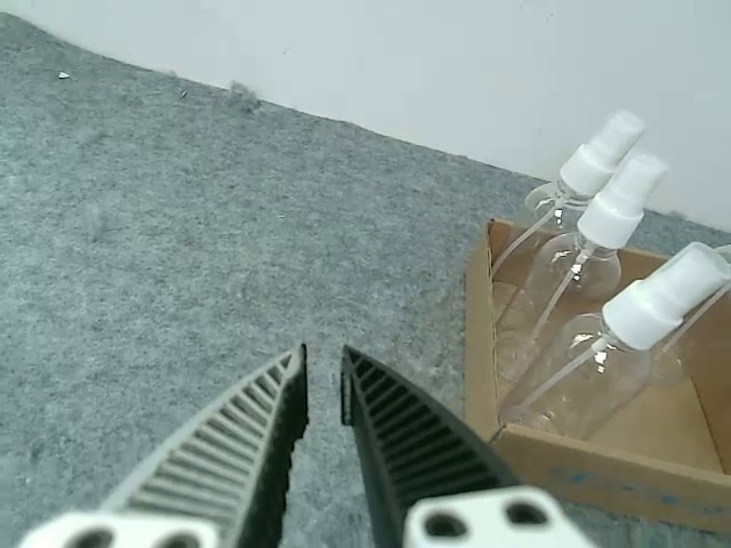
Q: Give me the depth of pixel (187, 507). Give it in cm. Just the number.
A: 8.7
Q: Between pixel (187, 507) and pixel (541, 171), what's the distance? Give it in cm. Just the number.
A: 57.5
Q: Next, the distance between pixel (450, 136) and pixel (426, 51). Give it in cm. Just the number.
A: 9.9
Q: Checking: how far is pixel (514, 128) from my camera right now? Give it in cm. Just the number.
A: 56.0
